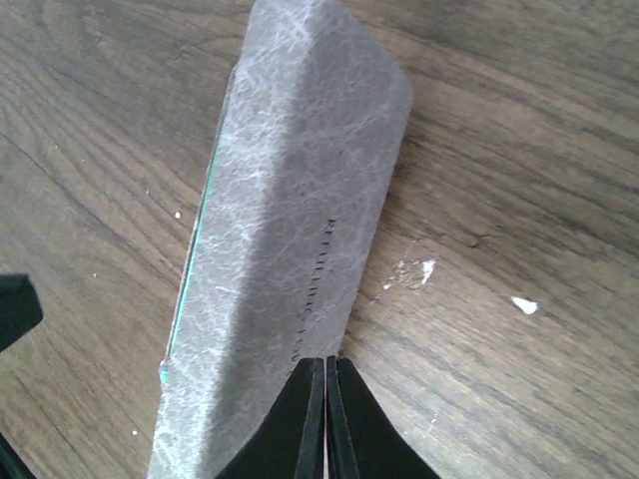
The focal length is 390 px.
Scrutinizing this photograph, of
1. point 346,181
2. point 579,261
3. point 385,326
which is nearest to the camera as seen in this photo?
point 346,181

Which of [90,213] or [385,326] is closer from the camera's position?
[385,326]

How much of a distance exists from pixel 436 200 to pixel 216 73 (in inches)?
4.83

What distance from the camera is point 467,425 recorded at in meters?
0.15

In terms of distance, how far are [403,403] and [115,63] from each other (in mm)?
230

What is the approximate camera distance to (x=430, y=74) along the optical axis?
0.15m

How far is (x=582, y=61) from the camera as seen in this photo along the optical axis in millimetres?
131

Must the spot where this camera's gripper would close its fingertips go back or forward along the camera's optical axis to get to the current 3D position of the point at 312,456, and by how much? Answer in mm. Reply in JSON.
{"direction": "back", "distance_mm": 34}

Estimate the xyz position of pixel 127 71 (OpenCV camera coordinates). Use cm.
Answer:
(-10.5, -9.3, 21.3)

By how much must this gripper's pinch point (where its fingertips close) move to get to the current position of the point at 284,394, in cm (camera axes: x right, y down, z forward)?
(-0.8, -0.6, -2.3)

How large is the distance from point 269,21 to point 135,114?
159 mm

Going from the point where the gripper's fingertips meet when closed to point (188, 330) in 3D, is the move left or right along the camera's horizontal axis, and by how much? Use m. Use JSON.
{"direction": "left", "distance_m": 0.033}

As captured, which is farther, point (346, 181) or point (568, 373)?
point (568, 373)

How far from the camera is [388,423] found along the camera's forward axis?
62mm

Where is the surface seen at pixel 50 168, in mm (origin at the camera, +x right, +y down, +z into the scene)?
(-167, -45, 241)

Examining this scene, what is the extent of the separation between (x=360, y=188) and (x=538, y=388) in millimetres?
99

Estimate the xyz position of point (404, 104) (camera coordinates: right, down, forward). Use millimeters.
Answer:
(28, -44, 126)

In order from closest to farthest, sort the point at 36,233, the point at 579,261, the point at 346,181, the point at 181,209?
the point at 346,181
the point at 579,261
the point at 181,209
the point at 36,233

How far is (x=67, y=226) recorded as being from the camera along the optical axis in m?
0.24

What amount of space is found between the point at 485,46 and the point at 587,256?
84 millimetres

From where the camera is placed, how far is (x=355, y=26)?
9.0cm

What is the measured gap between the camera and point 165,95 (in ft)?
0.67

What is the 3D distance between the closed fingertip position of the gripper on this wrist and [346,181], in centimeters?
5.3

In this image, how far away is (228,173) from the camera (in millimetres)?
88

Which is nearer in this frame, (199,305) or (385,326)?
(199,305)

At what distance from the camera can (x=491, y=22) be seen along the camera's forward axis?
142 mm

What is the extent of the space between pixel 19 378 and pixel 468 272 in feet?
0.97
